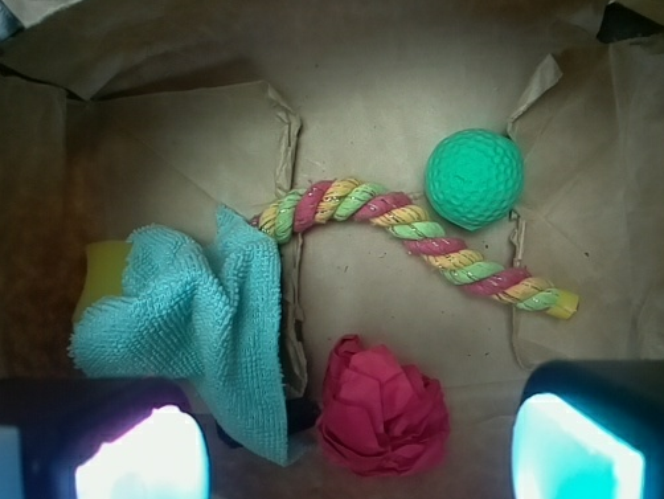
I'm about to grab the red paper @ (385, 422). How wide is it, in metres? 0.056 m
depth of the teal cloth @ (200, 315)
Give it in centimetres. 14.6 cm
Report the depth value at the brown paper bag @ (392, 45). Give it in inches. 7.7 in
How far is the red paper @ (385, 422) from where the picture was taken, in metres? 0.180 m
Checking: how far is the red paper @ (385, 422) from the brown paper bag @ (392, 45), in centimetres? 16.5 cm
